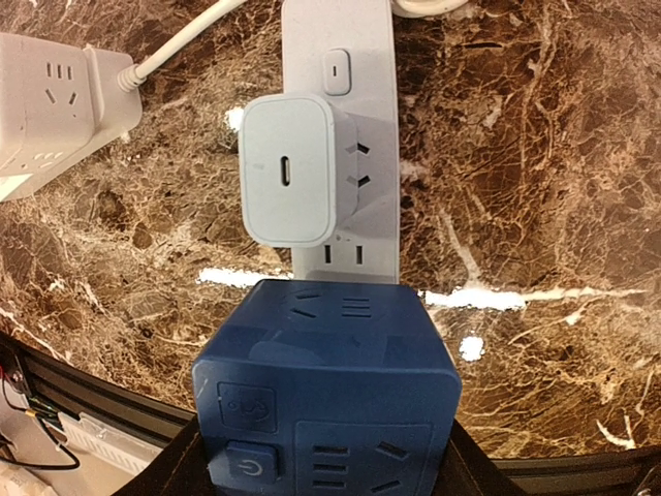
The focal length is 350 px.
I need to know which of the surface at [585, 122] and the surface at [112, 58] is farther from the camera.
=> The surface at [112, 58]
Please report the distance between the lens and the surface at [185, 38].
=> 139mm
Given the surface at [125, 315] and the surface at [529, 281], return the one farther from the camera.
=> The surface at [125, 315]
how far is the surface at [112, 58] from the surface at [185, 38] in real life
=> 54mm
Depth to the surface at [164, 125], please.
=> 175mm
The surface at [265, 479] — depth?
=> 75mm
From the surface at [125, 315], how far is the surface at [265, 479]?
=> 190mm
